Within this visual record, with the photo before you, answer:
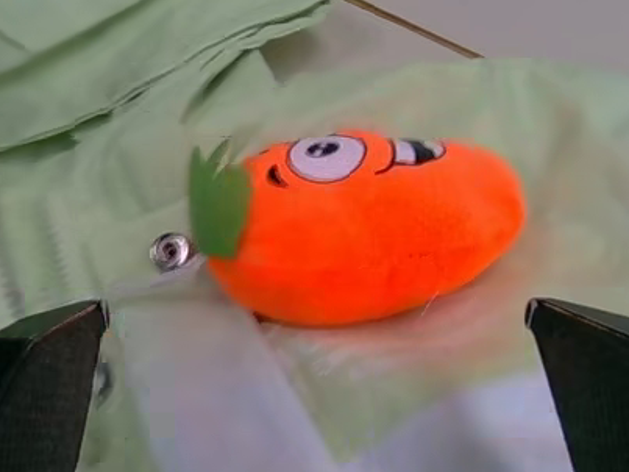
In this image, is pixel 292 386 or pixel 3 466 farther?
pixel 292 386

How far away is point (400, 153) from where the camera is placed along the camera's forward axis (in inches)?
6.58

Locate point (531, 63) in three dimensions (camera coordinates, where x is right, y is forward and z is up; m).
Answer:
(0.077, 0.228, 0.061)

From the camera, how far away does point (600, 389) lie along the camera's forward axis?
0.08 metres

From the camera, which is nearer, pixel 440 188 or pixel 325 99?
pixel 440 188

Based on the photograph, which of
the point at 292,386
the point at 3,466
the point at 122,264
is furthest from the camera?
the point at 122,264

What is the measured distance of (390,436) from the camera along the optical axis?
14.0 centimetres

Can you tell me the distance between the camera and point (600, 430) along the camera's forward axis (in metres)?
0.08

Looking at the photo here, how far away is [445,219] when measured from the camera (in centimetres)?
15.9

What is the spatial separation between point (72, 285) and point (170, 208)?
4.2cm

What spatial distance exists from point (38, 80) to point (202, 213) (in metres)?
0.16

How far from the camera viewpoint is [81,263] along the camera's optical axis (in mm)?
198

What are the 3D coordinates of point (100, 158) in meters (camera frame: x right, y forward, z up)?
(-0.082, 0.232, 0.030)

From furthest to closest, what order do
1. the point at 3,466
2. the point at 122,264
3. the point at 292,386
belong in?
1. the point at 122,264
2. the point at 292,386
3. the point at 3,466

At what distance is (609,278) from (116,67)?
0.22 metres

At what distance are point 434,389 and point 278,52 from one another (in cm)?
18.7

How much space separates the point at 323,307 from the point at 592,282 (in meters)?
0.07

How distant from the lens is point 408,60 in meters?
0.26

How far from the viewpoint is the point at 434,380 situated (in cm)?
14.6

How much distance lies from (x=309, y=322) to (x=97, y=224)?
9.1 cm

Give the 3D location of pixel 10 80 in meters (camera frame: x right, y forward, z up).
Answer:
(-0.142, 0.279, 0.073)

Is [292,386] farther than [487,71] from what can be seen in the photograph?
No

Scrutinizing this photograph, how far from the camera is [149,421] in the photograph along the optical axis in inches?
6.25
